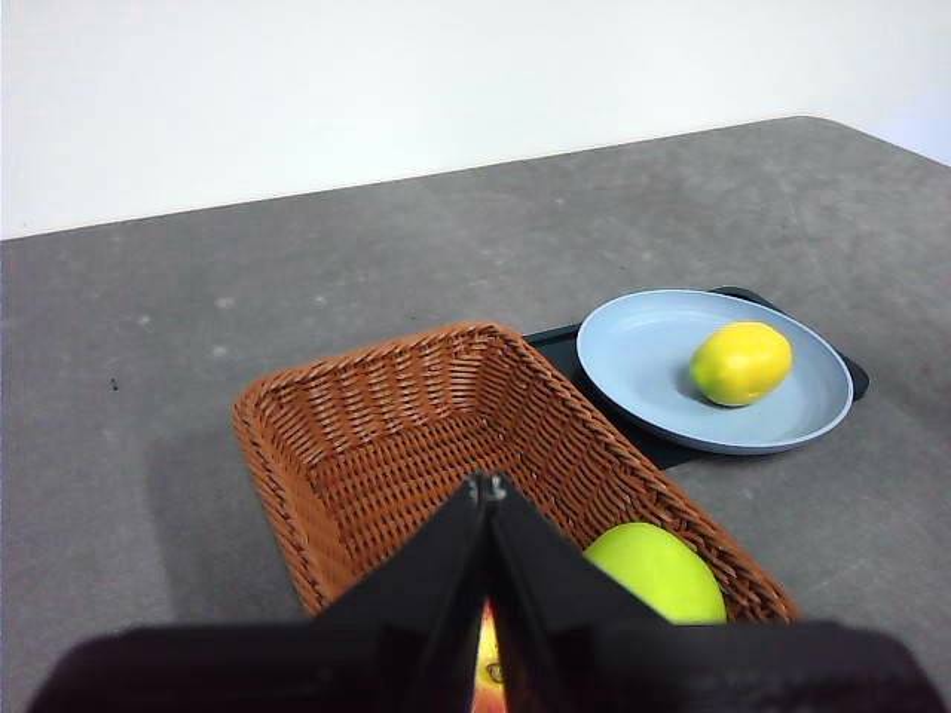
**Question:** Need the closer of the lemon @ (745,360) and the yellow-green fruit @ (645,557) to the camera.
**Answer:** yellow-green fruit

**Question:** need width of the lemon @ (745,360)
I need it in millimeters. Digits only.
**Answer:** 68

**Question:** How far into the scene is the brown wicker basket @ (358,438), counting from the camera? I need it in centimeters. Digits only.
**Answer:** 45.0

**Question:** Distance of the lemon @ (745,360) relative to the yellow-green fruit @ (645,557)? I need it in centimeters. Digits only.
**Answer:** 22.1

